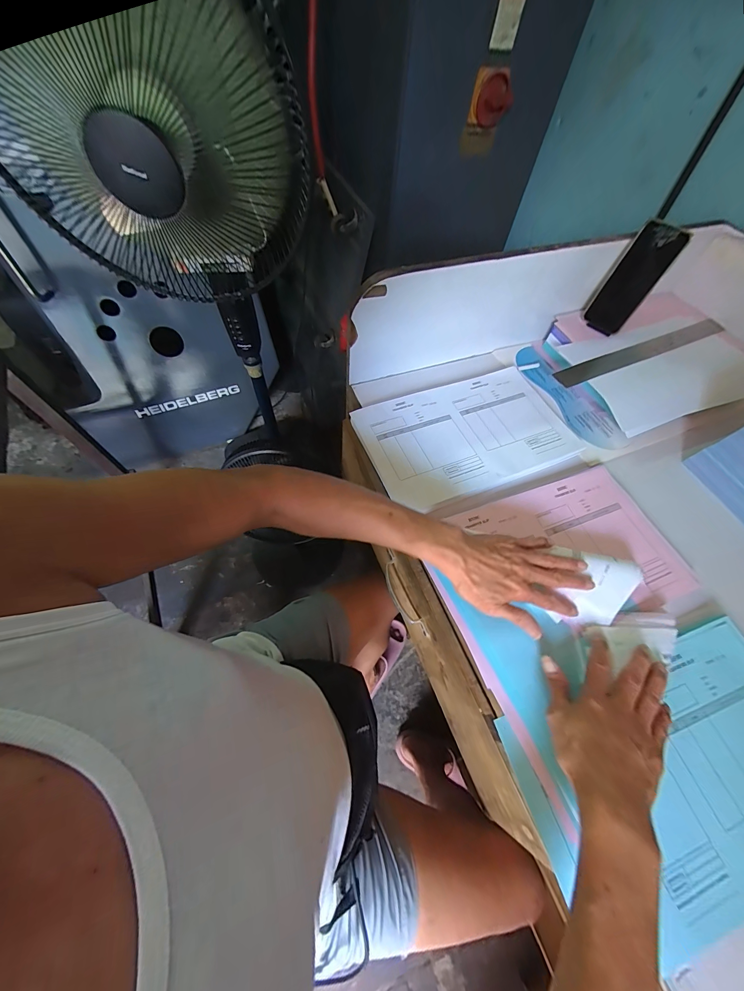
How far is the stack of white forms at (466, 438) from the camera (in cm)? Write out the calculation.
Edges: (374, 469), (552, 409)
Actual size: about 32.7 cm
Size in pixels = sqrt((552 - 374)^2 + (469 - 409)^2) = 188 px
Focal length: about 330 px
Distance = focal length * actual size / size in pixels = 330 * 32.7 / 188 = 57.4 cm
